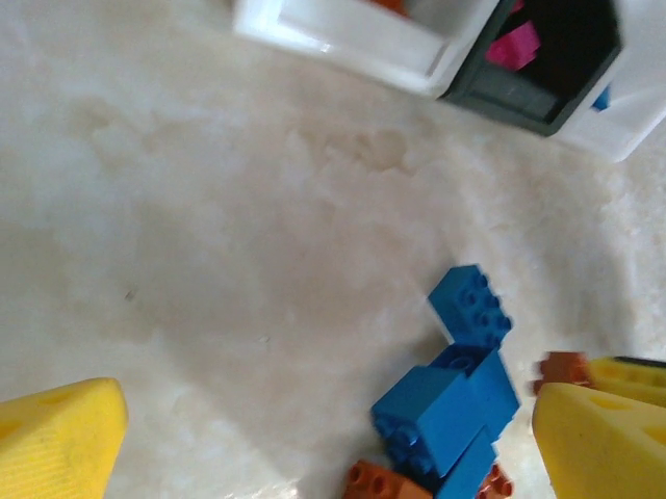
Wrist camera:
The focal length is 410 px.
Input: how wide would u say the blue brick at pixel (463, 300) is
Use centimeters. Leave out the unit.
Output: 3.4
Input: Compare the depth of the orange-brown lego brick at pixel (368, 480) and the blue brick at pixel (463, 300); which is closer to the camera?
Output: orange-brown lego brick
Input: What would the blue brick at pixel (463, 300) measure tip to tip? Use centimeters. Leave out the unit.
Output: 4.9
